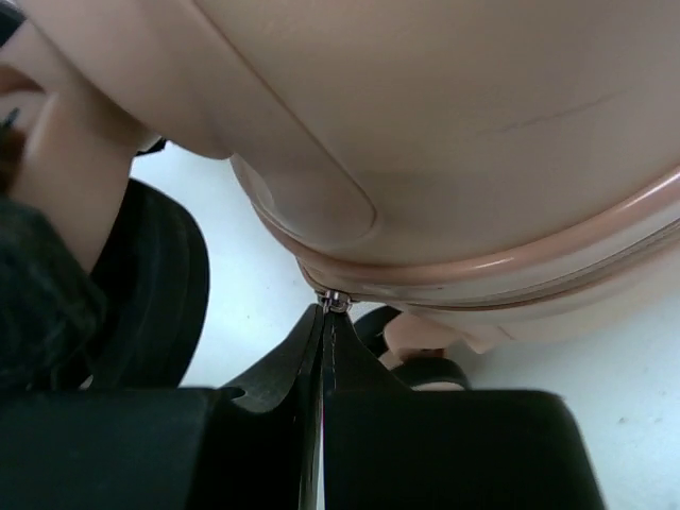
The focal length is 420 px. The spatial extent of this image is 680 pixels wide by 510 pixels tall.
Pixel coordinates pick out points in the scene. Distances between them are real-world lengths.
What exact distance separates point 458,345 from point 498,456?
21.3cm

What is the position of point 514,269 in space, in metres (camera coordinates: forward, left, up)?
(0.098, -0.041, -0.003)

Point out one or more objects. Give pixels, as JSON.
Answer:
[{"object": "shell", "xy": [457, 128]}]

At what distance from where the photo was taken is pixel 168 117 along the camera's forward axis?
0.075 meters

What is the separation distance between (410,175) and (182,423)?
0.061 meters

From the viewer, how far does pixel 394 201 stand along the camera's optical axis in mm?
87

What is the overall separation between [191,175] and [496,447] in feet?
1.630

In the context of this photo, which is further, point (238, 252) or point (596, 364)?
point (238, 252)

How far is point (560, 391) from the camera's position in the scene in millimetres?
197

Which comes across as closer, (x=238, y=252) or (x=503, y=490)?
(x=503, y=490)

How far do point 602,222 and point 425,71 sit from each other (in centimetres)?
5.5

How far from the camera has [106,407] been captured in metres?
0.033

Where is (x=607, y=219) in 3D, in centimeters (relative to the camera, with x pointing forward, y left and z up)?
(8.9, -5.7, 0.8)

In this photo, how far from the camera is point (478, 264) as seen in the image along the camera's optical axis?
0.331 ft

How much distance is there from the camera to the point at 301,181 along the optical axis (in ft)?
0.284

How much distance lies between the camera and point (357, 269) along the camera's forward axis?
11.5 centimetres

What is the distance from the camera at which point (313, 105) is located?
0.069 meters

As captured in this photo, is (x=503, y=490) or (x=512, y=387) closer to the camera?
(x=503, y=490)
